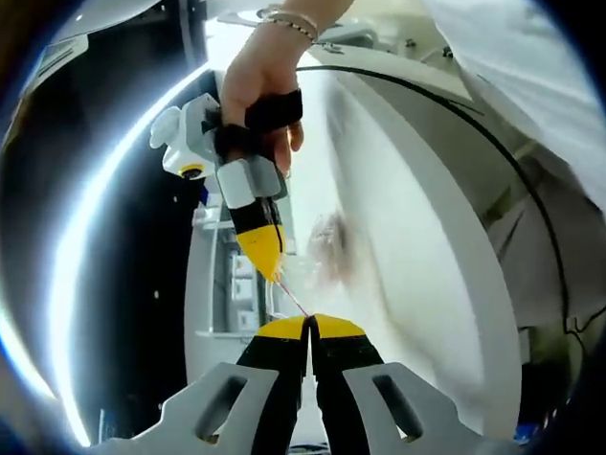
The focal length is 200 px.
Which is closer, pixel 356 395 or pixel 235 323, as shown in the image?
pixel 356 395

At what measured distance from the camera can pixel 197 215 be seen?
279.0 cm

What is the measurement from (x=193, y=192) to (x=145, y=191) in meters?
1.280

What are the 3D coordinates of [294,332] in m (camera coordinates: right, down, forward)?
(-0.004, 0.049, 0.085)

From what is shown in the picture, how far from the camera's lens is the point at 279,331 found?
8.6 centimetres

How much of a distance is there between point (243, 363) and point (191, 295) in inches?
134.08

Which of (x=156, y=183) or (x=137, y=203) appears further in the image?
(x=156, y=183)

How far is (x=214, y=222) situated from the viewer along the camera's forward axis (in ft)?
8.776

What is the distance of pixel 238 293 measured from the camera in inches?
85.93

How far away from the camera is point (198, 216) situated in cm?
277.2

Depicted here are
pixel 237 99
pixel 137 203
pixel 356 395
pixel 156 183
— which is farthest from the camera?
pixel 156 183

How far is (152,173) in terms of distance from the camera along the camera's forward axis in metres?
2.532

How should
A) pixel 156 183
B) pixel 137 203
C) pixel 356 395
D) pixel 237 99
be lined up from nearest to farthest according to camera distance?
pixel 356 395 → pixel 237 99 → pixel 137 203 → pixel 156 183

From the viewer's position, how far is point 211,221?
2.686 m

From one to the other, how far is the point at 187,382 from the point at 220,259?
213.2 centimetres

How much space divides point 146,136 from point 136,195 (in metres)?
1.004

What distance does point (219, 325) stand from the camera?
224.7 cm

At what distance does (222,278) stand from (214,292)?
0.328 metres

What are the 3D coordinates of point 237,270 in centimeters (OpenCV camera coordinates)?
(-78.3, 51.4, 231.5)

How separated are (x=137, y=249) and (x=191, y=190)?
5.825 feet

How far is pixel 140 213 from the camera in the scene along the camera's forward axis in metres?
2.267

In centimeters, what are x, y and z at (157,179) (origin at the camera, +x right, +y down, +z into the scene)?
(-240.6, -79.0, 265.6)

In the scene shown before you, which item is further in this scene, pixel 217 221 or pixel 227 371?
pixel 217 221
